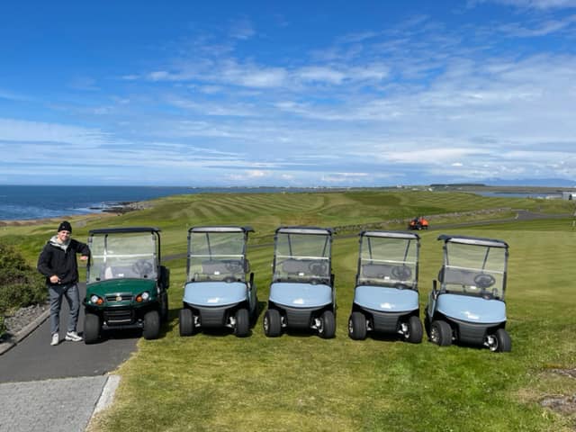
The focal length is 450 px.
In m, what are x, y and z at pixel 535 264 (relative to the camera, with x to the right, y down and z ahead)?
(11.17, 2.18, 20.30)

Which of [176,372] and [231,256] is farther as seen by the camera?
[231,256]

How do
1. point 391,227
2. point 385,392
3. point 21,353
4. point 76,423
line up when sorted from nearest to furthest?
point 76,423 → point 385,392 → point 21,353 → point 391,227

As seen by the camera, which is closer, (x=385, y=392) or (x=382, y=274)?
(x=385, y=392)

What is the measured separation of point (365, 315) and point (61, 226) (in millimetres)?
6911

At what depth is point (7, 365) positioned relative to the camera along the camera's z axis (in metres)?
8.49

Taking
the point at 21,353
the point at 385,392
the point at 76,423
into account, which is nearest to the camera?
the point at 76,423

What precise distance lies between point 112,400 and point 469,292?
7524mm

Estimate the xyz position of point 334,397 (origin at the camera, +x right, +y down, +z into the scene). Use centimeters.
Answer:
(74, 289, 714)

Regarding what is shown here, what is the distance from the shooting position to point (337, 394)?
727 cm

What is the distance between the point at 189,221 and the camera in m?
56.0

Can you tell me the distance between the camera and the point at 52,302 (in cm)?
971

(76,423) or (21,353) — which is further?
(21,353)

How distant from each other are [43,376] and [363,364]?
579 centimetres

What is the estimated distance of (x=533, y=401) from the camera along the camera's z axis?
6957 mm

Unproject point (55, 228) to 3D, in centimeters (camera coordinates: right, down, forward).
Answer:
(-2842, 148, 5484)

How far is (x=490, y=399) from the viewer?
23.4ft

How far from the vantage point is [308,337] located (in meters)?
10.3

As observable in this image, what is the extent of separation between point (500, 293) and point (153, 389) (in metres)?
7.49

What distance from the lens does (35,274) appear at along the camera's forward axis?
17.4 metres

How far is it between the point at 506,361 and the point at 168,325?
7.76m

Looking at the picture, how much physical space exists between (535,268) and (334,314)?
13.2m

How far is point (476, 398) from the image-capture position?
23.6 feet
